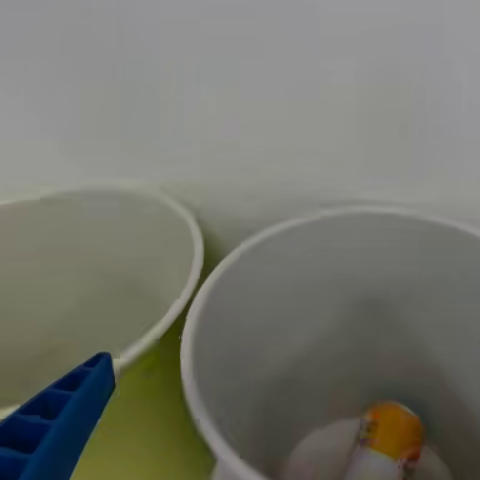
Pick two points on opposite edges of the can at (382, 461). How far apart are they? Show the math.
Real span ≈ 5.0 cm
Edge pixels: (353, 451), (412, 471)
Span in pixels = √((412 − 353)² + (471 − 451)²) = 62 px
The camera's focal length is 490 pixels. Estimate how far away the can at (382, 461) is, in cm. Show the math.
Distance from the camera = focal length × real span ÷ span in pixels = 490 × 5.0 ÷ 62 = 39.5 cm
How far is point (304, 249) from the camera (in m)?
0.34
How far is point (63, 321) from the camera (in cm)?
42.3
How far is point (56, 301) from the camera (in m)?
0.41
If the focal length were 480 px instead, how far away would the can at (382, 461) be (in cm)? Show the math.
Distance from the camera = focal length × real span ÷ span in pixels = 480 × 5.0 ÷ 62 = 38.7 cm
